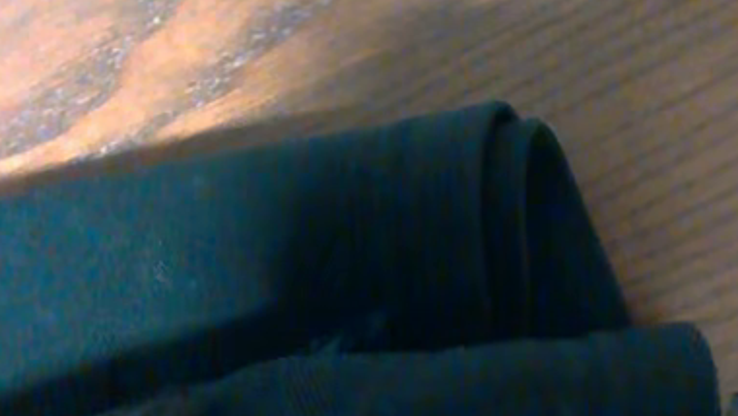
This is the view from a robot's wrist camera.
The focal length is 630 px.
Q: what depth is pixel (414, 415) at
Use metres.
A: Its depth is about 0.090 m.
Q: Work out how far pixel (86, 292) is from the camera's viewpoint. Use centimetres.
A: The camera is 13.6 cm from pixel (86, 292).
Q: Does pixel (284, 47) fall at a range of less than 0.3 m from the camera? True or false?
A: True
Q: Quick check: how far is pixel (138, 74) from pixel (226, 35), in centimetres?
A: Somewhere around 2.2 cm.
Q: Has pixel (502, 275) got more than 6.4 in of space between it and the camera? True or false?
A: False
